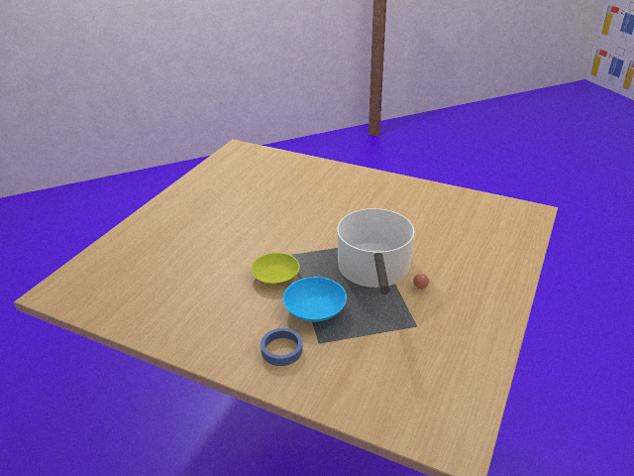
[request] How far does the pot at <374, 238> lie from the point of view of this shot?
[reply] 5.3 ft or so.
[request] What distance separates the bowl at <314, 298> from the surface at <55, 338>?
[reply] Roughly 5.0 ft in a straight line.
[request] Tell me the distance from the viewpoint to the surface at <55, 338>.
[reply] Maybe 8.0 ft.
[request] Can you tell if the bowl at <314, 298> is more than 2 ft away from the camera?
[reply] yes
[request] Could you figure out which of the surface at <7, 337> and the surface at <359, 265> is farther away?
[reply] The surface at <7, 337> sits farther back.
[request] Give me the direct distance from the pot at <374, 238> to the surface at <7, 337>.
[reply] They're about 5.8 ft apart.
[request] Give me the direct distance from the surface at <359, 265> to the surface at <524, 266>.
[reply] About 1.5 ft.
[request] Depth reading at the surface at <224, 354>?
[reply] Roughly 4.3 ft.
